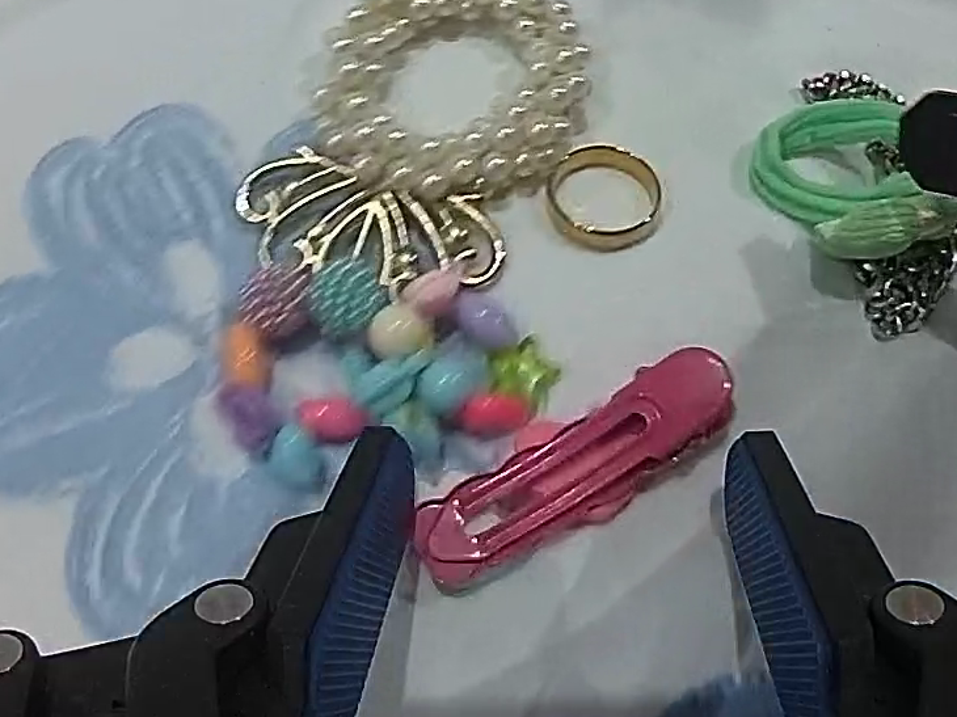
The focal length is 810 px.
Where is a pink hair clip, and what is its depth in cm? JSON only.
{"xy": [594, 462], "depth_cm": 12.8}
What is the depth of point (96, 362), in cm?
12.8
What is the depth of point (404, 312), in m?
0.138
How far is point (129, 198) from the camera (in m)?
0.143
